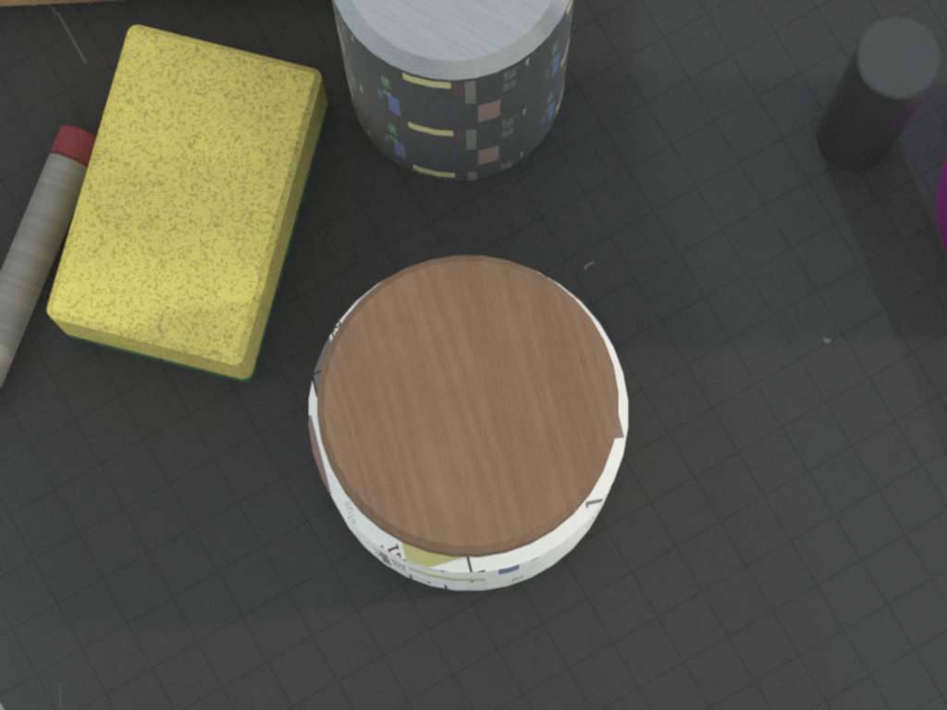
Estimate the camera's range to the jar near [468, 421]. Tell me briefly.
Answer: The jar near [468, 421] has a depth from the camera of 661 mm.
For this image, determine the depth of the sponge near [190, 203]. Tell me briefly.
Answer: The range from the camera to the sponge near [190, 203] is 730 mm.
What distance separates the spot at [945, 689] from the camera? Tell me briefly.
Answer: From where the picture was taken, the spot at [945, 689] is about 743 mm away.
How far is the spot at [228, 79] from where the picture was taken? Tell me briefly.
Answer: The camera sees the spot at [228, 79] at a depth of 736 mm.
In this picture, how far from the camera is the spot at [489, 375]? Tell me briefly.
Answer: The z-distance from the camera to the spot at [489, 375] is 663 mm.
